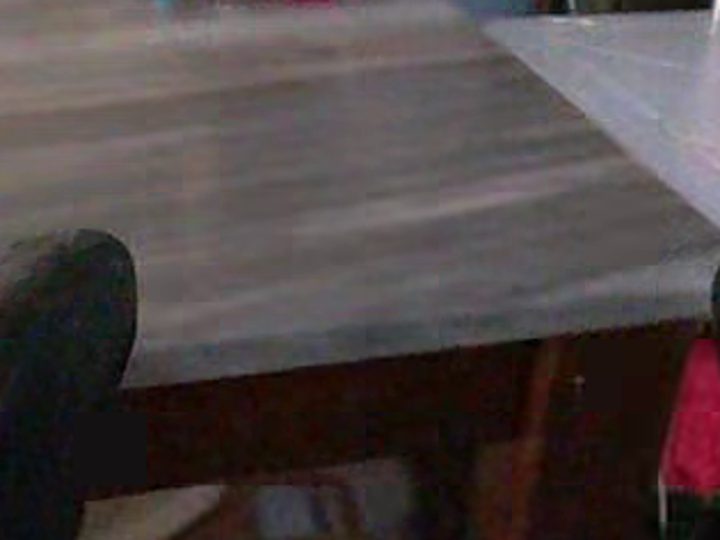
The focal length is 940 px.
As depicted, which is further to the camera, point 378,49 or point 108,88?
point 378,49

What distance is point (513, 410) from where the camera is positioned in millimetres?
370

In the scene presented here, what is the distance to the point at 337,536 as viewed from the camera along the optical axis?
32.58 inches

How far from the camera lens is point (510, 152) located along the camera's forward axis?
41.3 cm

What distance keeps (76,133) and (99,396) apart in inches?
13.84

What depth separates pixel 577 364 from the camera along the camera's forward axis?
354 mm

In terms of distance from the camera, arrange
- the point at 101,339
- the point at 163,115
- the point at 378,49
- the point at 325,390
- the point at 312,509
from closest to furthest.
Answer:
the point at 101,339, the point at 325,390, the point at 163,115, the point at 378,49, the point at 312,509

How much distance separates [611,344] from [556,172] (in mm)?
85

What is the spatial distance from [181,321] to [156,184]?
10.1 centimetres

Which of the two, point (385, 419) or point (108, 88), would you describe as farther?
point (108, 88)

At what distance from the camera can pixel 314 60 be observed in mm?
516

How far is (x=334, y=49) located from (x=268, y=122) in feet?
0.40

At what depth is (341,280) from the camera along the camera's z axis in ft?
1.05

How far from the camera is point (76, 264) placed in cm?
9.1

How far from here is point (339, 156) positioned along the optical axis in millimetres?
405

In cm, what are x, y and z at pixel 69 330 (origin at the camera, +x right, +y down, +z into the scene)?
(-2.6, 0.5, 8.4)

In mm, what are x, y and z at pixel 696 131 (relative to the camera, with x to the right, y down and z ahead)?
(163, -67, 446)

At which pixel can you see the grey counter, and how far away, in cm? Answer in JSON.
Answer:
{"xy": [209, 184], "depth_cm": 38.0}
